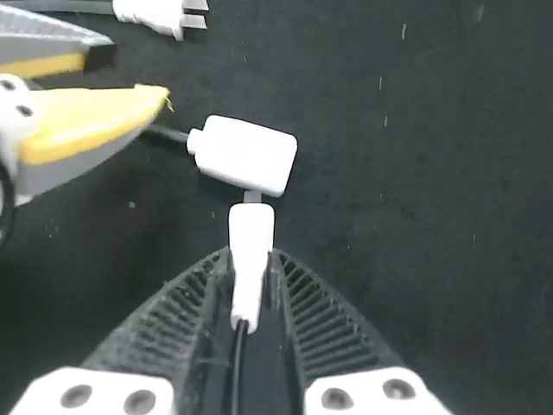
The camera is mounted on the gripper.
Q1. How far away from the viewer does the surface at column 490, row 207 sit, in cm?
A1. 22.7 centimetres.

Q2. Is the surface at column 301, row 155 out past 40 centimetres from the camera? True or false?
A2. False.

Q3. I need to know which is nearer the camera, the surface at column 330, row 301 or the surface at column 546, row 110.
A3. The surface at column 330, row 301.

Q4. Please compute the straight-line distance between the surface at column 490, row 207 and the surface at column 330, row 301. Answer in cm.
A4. 16.9 centimetres.

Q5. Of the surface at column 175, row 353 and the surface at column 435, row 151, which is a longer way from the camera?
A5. The surface at column 435, row 151.

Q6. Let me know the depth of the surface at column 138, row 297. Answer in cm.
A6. 20.6 centimetres.

